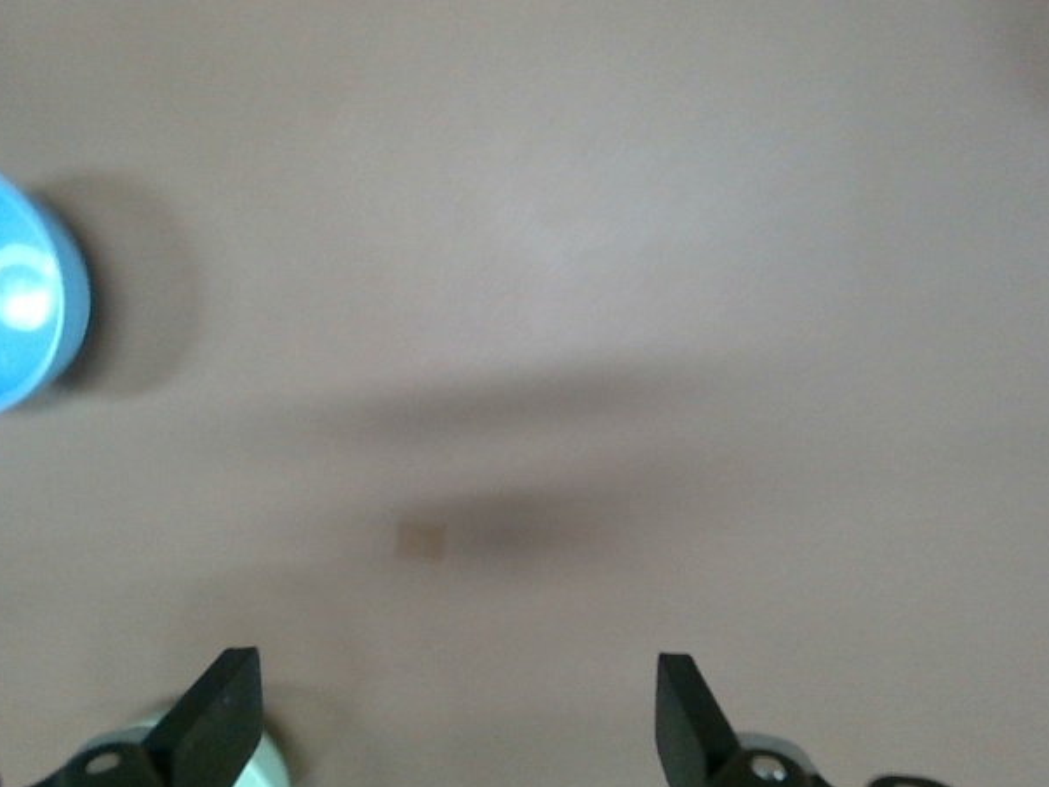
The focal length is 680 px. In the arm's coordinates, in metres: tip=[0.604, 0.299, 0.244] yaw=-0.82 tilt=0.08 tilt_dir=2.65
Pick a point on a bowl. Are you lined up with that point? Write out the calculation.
Bowl: at (20, 295)
Spot straight below the gripper: (519, 461)
Error right in the image ≈ -0.299 m
Error up in the image ≈ 0.102 m
Image right, in the arm's axes = (cos(yaw), sin(yaw)) = (cos(-0.82), sin(-0.82)) = (0.682, -0.731)
Image up, in the arm's axes = (-sin(yaw), cos(yaw)) = (0.731, 0.682)
Move = error right × image right + error up × image up = -0.299 × (0.682, -0.731) + 0.102 × (0.731, 0.682) = (-0.129, 0.288) m
Goal = tip + move = (0.604, 0.299) + (-0.129, 0.288) = (0.475, 0.587) m
Distance to move = √((-0.129)² + 0.288²) = 0.316 m
Lined up (within 0.02 m)? 0.316 ≥ 0.02, so no
